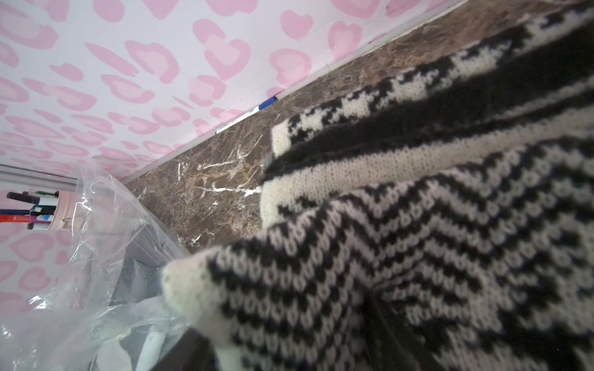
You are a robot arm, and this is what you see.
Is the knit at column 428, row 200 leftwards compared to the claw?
no
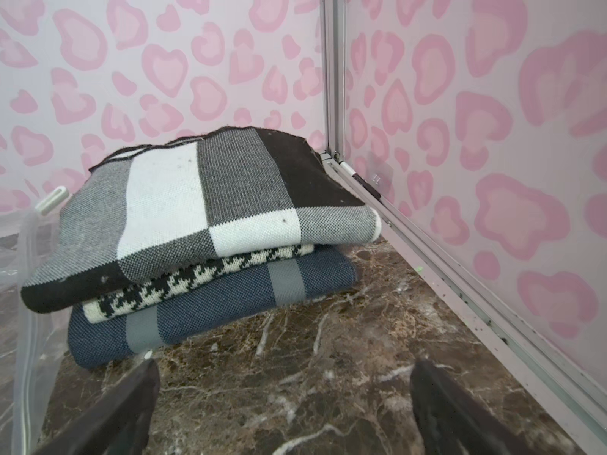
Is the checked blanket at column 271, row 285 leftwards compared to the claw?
yes
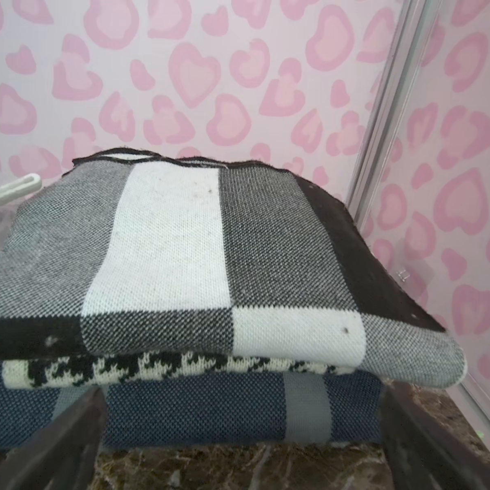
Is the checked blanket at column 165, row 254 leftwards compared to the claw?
yes
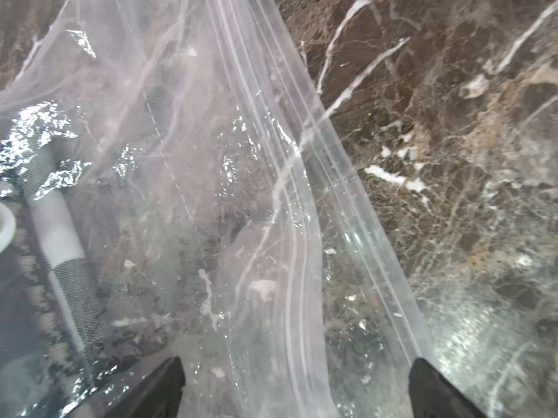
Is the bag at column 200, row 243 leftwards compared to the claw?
yes
